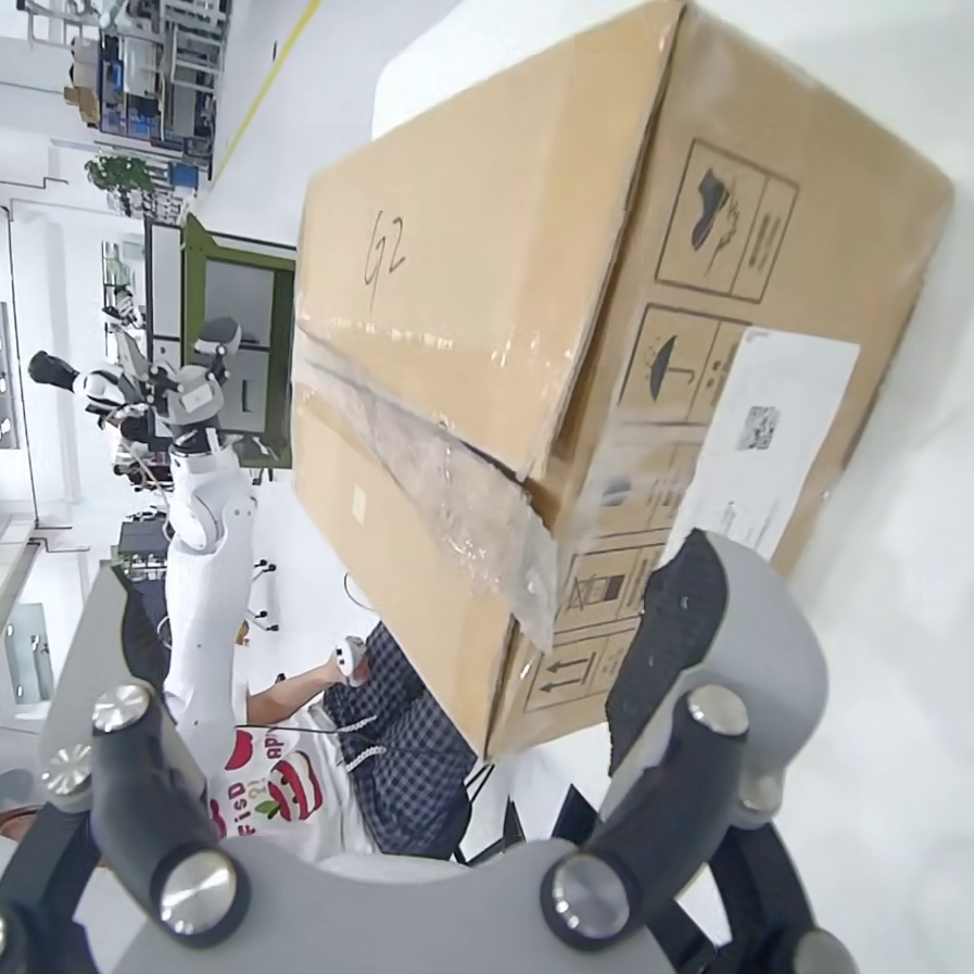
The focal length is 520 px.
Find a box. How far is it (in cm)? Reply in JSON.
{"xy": [602, 308], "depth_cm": 13.8}
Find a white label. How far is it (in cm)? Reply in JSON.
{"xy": [785, 384], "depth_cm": 17.5}
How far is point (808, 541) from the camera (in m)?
0.23
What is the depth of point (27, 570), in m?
5.50
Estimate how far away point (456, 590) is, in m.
0.22
